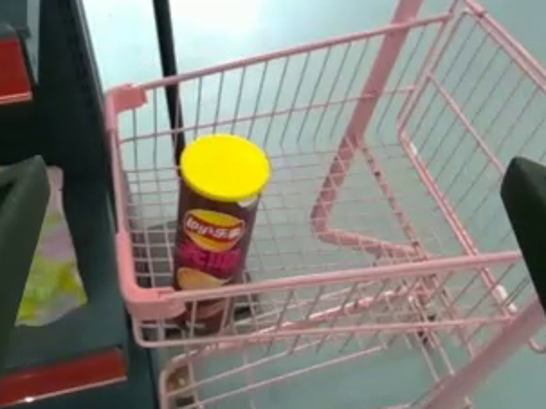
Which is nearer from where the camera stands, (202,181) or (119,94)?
(202,181)

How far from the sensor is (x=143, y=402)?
3.416 ft

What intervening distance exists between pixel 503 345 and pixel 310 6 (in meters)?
1.862

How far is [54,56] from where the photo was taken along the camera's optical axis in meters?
0.708

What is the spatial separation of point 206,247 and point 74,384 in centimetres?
32.0

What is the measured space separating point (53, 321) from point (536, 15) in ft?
7.254

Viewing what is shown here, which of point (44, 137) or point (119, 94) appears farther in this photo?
point (44, 137)

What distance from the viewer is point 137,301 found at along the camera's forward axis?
46.8 cm

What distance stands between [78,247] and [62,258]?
0.402 feet

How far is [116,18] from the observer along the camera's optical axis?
205.4 centimetres

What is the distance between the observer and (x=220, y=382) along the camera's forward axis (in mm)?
1143

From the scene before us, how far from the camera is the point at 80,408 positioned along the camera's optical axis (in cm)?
102.8

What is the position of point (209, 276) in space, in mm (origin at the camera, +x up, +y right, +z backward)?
(-63, -56, -510)

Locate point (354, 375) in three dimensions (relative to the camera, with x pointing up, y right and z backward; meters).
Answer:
(-0.341, 0.158, -1.186)

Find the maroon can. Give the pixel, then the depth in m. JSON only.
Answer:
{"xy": [218, 227], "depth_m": 0.461}

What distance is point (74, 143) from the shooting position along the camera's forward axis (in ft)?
2.685

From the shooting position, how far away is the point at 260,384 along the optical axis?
44.41 inches

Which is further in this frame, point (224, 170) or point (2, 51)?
point (224, 170)

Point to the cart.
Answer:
(465, 199)
